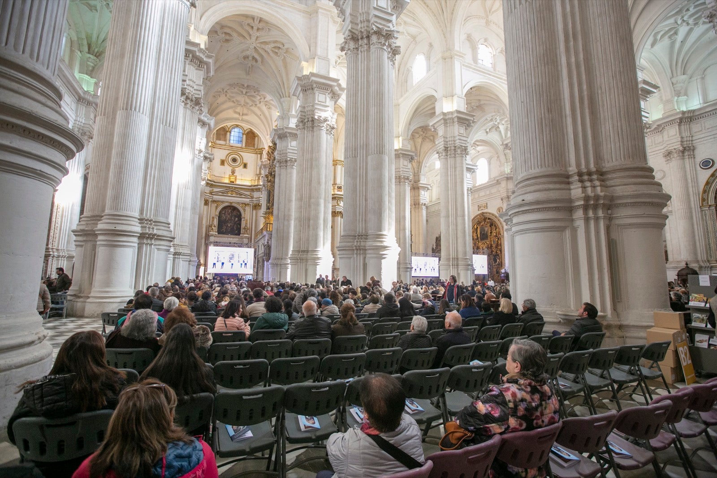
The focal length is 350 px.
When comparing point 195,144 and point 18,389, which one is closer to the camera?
point 18,389

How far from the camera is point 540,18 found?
6371 mm

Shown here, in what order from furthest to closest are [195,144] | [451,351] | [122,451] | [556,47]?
[195,144] > [556,47] > [451,351] > [122,451]

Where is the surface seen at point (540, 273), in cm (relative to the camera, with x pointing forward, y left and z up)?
(571, -300, -56)

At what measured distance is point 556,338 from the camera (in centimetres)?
412

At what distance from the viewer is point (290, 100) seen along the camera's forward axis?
2427 cm

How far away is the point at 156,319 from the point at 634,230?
6698mm

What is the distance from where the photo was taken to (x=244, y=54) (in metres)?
24.0

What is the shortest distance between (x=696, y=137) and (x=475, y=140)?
14963 mm

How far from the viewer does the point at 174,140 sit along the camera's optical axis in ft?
33.8

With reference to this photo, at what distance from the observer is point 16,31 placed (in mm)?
2650

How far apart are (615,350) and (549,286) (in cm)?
227

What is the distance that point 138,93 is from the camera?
8.59 metres

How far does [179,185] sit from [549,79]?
14804mm

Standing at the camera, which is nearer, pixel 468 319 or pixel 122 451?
pixel 122 451

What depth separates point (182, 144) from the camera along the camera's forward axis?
51.0ft

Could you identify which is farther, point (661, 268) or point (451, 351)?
point (661, 268)

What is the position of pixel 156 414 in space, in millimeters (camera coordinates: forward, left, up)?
(1195, 699, -607)

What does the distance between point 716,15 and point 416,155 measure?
15.9 metres

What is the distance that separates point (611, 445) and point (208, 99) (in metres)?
30.9

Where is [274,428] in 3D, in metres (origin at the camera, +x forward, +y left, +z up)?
(2.70, 0.66, -1.48)

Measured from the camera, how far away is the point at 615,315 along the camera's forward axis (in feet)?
17.5

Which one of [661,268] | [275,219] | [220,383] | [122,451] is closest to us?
[122,451]
